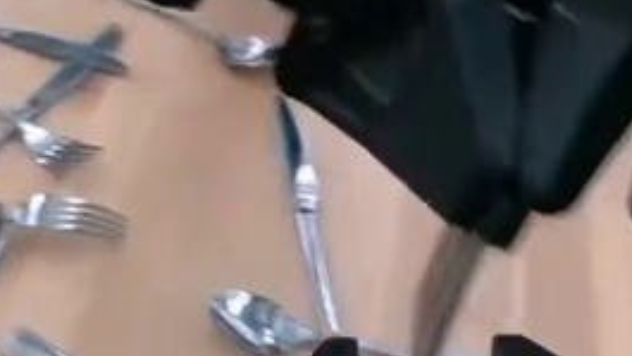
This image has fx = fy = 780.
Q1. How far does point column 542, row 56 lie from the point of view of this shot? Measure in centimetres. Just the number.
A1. 13.0

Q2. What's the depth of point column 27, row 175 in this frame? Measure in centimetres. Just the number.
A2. 55.5

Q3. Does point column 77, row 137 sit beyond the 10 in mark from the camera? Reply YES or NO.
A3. YES

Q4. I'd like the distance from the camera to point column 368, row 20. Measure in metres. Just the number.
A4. 0.157

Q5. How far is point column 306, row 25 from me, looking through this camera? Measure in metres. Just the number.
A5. 0.162

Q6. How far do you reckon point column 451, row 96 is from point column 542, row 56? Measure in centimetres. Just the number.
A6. 1.7

